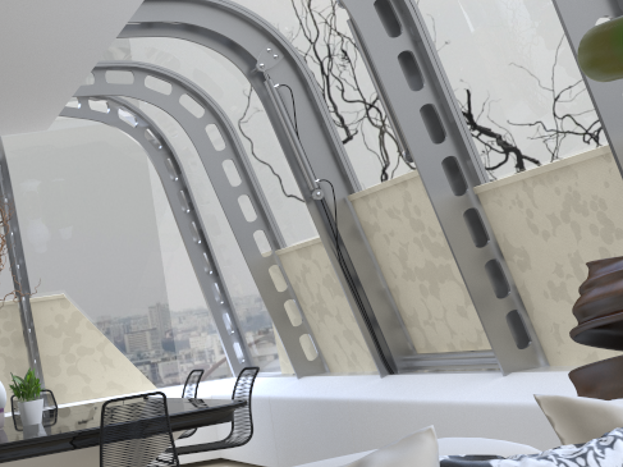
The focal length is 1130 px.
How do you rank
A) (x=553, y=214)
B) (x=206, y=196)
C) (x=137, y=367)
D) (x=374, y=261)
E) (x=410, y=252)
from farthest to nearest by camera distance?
(x=137, y=367) > (x=206, y=196) > (x=374, y=261) > (x=410, y=252) > (x=553, y=214)

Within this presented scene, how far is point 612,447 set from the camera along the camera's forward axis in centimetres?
191

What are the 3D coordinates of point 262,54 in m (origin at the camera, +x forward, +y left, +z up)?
(7.27, 0.30, 1.12)

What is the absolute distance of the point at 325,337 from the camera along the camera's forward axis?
28.4ft

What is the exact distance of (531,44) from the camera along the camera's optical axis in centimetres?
523

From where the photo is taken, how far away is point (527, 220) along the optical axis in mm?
5678

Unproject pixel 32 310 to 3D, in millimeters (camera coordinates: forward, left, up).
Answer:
(10238, 2502, -693)

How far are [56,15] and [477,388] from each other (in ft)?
9.60

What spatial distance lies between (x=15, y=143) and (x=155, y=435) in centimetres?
417

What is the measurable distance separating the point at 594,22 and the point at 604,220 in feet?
3.27

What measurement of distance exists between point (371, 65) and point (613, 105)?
1.76 m

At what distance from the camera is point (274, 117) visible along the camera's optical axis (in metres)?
7.34

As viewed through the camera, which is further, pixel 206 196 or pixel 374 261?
pixel 206 196

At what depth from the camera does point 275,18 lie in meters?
7.11

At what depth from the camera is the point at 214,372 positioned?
35.2 ft

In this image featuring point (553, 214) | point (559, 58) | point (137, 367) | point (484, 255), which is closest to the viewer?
point (559, 58)

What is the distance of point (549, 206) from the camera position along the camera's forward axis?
547 centimetres

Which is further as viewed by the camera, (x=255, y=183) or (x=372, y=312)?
(x=255, y=183)

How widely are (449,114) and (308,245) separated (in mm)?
2411

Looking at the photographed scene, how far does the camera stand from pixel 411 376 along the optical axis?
23.1 feet

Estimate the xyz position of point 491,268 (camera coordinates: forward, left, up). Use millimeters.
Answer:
(6115, -976, -187)

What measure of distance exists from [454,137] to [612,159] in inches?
48.9

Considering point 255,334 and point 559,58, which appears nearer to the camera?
point 559,58
